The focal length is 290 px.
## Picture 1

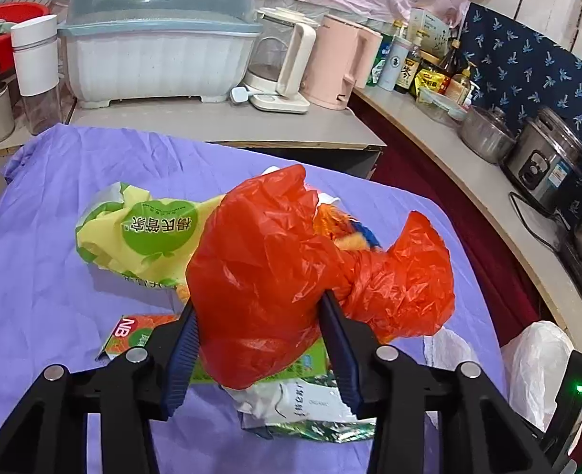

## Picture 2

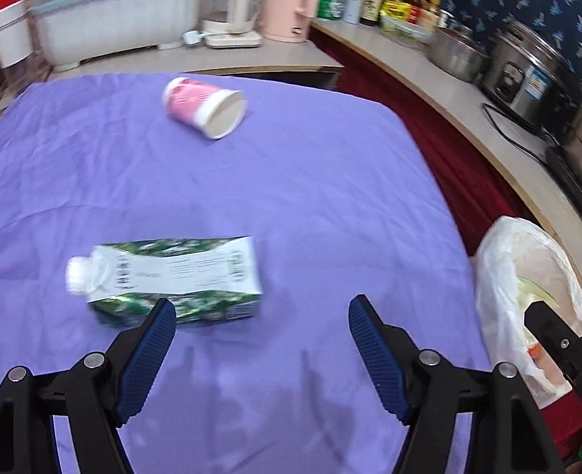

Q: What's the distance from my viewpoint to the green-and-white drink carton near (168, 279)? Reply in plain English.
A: Estimated at 180 mm.
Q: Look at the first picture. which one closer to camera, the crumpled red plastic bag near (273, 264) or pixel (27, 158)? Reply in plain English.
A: Looks like the crumpled red plastic bag near (273, 264).
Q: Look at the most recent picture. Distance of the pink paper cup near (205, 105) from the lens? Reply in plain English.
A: About 286 mm from the camera.
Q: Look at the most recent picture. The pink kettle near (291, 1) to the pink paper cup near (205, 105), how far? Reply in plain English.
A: They're about 550 mm apart.
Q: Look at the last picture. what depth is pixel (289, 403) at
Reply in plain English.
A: The depth is 183 mm.
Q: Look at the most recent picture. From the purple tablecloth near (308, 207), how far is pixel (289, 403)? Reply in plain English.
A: That's roughly 183 mm.
